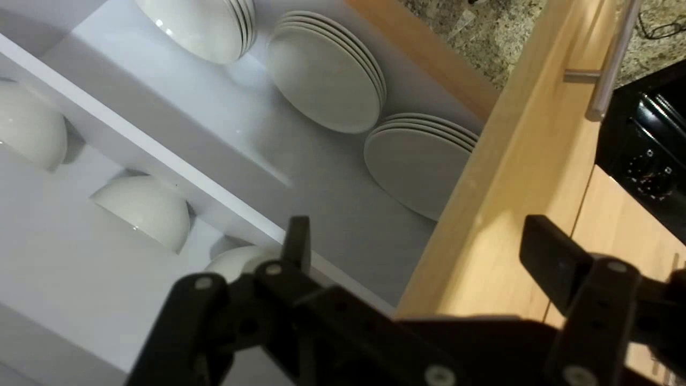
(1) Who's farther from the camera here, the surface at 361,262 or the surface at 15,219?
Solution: surface at 361,262
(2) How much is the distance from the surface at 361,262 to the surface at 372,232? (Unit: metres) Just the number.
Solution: 0.062
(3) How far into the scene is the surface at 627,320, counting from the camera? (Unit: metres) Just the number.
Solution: 0.088
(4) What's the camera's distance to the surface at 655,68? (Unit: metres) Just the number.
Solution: 1.042
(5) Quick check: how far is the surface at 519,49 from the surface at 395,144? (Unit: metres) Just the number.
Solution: 0.633
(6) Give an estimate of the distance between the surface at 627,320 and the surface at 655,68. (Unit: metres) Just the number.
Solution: 1.270
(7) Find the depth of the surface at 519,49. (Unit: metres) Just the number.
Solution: 1.054
